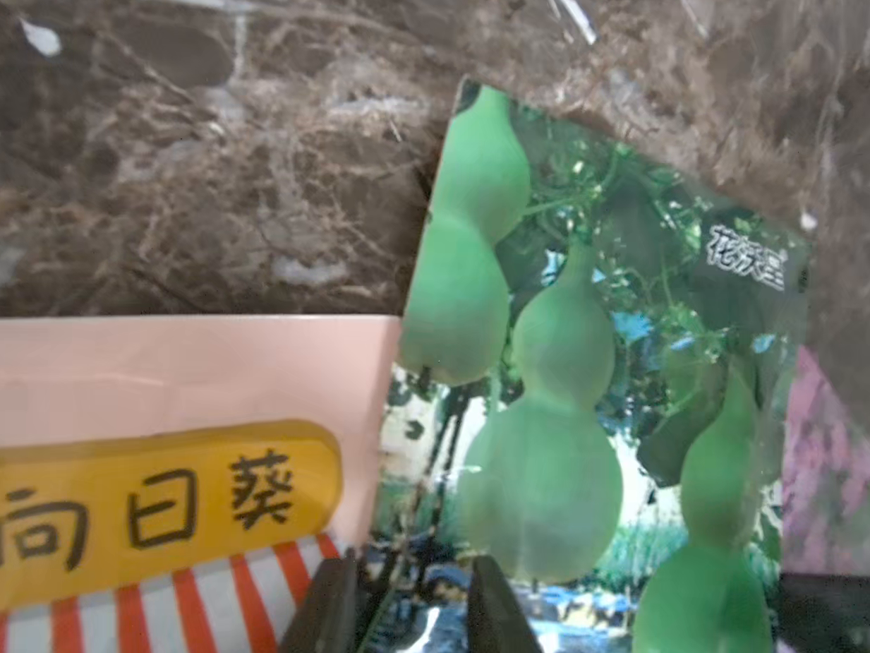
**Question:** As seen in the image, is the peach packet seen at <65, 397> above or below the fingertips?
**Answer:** In the image, the peach packet seen at <65, 397> is above the fingertips.

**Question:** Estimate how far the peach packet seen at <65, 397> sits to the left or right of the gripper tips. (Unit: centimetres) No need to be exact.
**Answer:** I'd say 6 cm left.

